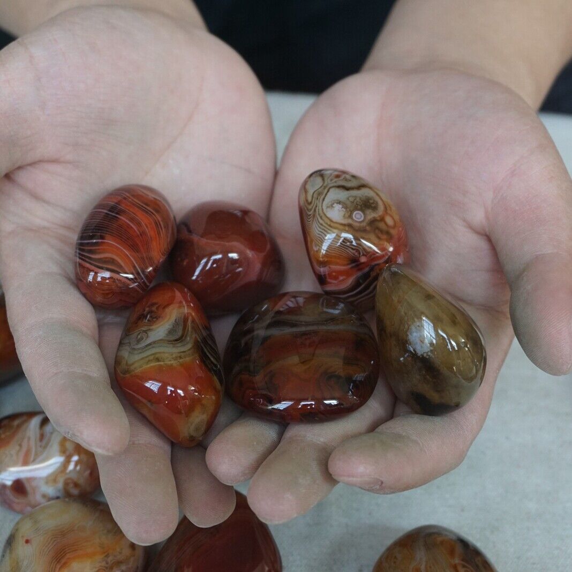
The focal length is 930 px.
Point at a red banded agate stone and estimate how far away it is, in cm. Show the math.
Pixel: (171, 363)
Opposite edges: (156, 285), (186, 445)
Size in pixels = sqrt((186 - 156)**2 + (445 - 285)**2) = 163 px
Physical size ~ 4.1 cm
Depth = focal length * physical size / size in pixels = 930 * 4.1 / 163 = 23.4 cm
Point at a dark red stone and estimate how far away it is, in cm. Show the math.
Pixel: (301, 358)
Opposite edges: (225, 361), (377, 355)
Size in pixels = sqrt((377 - 225)**2 + (361 - 355)**2) = 152 px
Physical size ~ 3.9 cm
Depth = focal length * physical size / size in pixels = 930 * 3.9 / 152 = 23.9 cm
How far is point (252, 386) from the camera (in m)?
0.24
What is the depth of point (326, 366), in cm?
23.5
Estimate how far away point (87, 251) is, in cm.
25.8
